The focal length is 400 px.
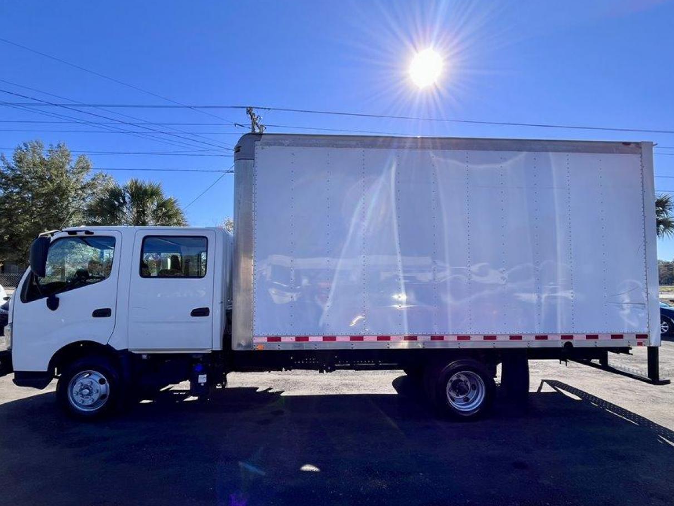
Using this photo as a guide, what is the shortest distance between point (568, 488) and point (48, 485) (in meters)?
4.84

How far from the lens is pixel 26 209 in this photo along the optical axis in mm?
26009

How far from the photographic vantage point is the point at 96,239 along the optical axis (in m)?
5.31

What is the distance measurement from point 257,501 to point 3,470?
107 inches

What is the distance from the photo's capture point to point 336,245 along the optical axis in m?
4.94

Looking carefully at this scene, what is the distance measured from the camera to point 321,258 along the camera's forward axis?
4.92 metres

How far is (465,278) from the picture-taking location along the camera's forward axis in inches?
196

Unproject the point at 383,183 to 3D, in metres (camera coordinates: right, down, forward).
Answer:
(0.58, -0.86, 5.03)

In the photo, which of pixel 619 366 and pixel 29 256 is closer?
pixel 29 256

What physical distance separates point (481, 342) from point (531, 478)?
5.36 feet

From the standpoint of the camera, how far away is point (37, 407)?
18.9 feet

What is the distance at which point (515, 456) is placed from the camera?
13.8 ft

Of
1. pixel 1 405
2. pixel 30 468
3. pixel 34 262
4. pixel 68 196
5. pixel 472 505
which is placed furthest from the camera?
pixel 68 196

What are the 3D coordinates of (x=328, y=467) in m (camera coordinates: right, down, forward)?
(-0.09, 2.20, 3.93)

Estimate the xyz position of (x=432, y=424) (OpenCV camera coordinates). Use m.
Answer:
(1.27, 2.27, 5.12)

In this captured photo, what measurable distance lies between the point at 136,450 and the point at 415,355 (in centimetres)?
354

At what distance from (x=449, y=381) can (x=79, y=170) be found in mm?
30115

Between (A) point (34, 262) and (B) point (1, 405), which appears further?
(B) point (1, 405)

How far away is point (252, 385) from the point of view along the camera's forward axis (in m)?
7.07

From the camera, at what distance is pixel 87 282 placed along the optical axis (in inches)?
205

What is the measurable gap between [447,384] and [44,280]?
215 inches

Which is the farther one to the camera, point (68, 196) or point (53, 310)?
point (68, 196)

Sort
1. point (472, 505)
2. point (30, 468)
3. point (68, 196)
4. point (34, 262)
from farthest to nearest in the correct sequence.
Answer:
point (68, 196) → point (34, 262) → point (30, 468) → point (472, 505)
